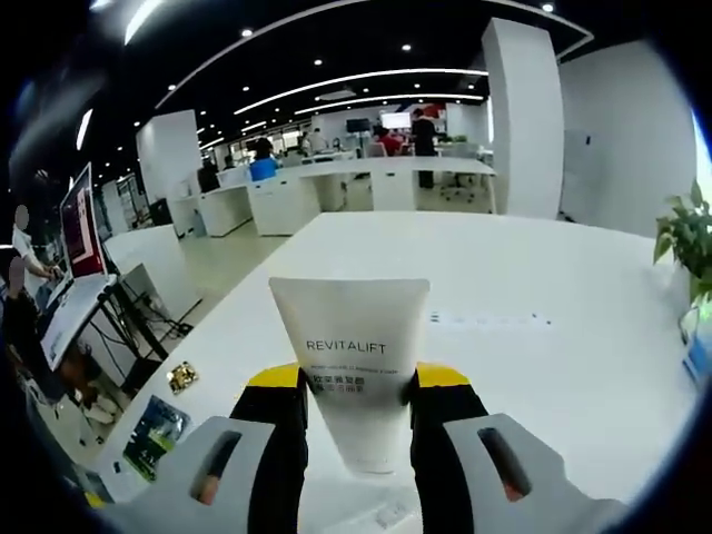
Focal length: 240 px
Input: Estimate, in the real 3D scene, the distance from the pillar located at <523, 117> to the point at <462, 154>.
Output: About 155 centimetres
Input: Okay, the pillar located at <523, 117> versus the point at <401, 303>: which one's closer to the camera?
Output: The point at <401, 303>
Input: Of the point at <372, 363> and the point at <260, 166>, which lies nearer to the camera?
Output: The point at <372, 363>
